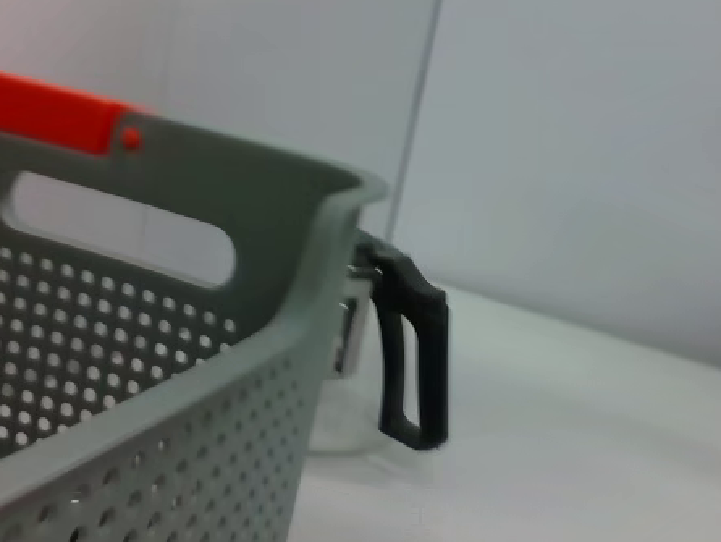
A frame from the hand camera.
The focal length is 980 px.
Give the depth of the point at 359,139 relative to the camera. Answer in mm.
968 mm

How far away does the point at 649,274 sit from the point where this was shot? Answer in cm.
89.7 cm

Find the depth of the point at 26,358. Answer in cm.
43.6 cm

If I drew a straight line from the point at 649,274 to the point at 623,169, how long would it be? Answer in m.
0.100 m

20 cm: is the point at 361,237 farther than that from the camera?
yes

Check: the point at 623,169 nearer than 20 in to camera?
no

